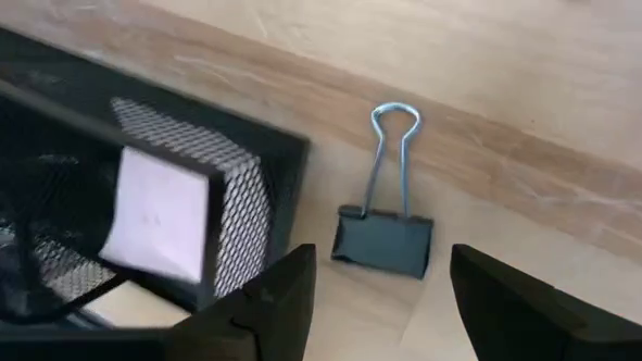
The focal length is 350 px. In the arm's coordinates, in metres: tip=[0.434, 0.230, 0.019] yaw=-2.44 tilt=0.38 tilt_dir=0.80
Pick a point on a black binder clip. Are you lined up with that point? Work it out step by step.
Black binder clip: pixel (382, 239)
Going straight down, the gripper lands at: (390, 244)
Error right in the picture ≈ -0.003 m
Error up in the picture ≈ 0.001 m
Picture right, in the arm's axes = (cos(yaw), sin(yaw)) = (cos(-2.44), sin(-2.44)) = (-0.764, -0.645)
Picture up, in the arm's axes = (-sin(yaw), cos(yaw)) = (0.645, -0.764)
Move = error right × picture right + error up × picture up = -0.003 × (-0.764, -0.645) + 0.001 × (0.645, -0.764) = (0.003, 0.001) m
New position = tip + move = (0.434, 0.230) + (0.003, 0.001) = (0.437, 0.231) m
Distance to move = √(0.003² + 0.001²) = 0.003 m
Lined up (within 0.02 m)? 0.003 < 0.02, so yes
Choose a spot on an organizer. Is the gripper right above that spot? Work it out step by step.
Organizer: pixel (164, 207)
Going straight down, the gripper lands at: (390, 244)
Error right in the picture ≈ -0.090 m
Error up in the picture ≈ 0.003 m
Picture right, in the arm's axes = (cos(yaw), sin(yaw)) = (cos(-2.44), sin(-2.44)) = (-0.764, -0.645)
Picture up, in the arm's axes = (-sin(yaw), cos(yaw)) = (0.645, -0.764)
Move = error right × picture right + error up × picture up = -0.090 × (-0.764, -0.645) + 0.003 × (0.645, -0.764) = (0.071, 0.056) m
New position = tip + move = (0.434, 0.230) + (0.071, 0.056) = (0.505, 0.286) m
Distance to move = √(0.071² + 0.056²) = 0.090 m
Lined up (within 0.02 m)? 0.090 ≥ 0.02, so no
